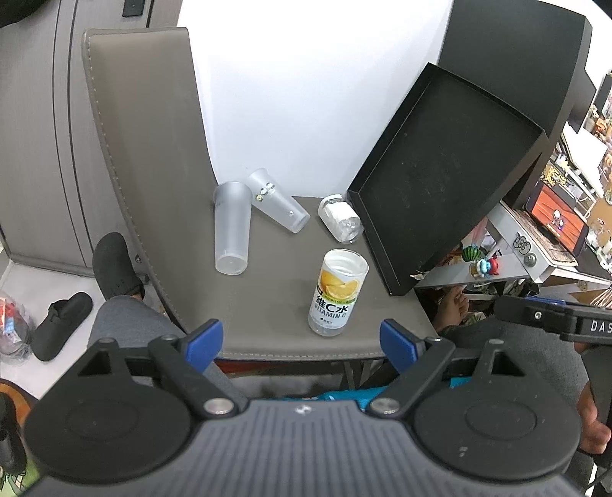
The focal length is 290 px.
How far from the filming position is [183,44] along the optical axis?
0.369 metres

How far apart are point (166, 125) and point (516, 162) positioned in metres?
0.541

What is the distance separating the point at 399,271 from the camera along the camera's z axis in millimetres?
599

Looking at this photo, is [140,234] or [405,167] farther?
[405,167]

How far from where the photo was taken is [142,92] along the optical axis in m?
0.241

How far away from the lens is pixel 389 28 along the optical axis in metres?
0.471

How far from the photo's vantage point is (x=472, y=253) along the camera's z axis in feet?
1.585

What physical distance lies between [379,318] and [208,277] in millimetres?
324

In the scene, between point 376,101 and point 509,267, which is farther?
point 376,101

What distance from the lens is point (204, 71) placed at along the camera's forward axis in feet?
1.652

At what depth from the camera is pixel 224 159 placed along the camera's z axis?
0.675m

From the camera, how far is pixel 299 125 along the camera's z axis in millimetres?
641

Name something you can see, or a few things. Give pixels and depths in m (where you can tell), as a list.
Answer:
- grey chair seat [275,329]: 0.457 m
- tall frosted cup [231,227]: 0.526 m
- black tray [444,172]: 0.519 m
- small clear jar [340,218]

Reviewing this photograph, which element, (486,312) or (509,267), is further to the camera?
(486,312)

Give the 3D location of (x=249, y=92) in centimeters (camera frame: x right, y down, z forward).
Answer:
(-12.2, -37.5, 56.1)

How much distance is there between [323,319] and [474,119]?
1.583ft

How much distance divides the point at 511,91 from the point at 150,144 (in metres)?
0.593

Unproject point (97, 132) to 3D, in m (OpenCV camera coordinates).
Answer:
(-0.167, -0.102, 0.169)
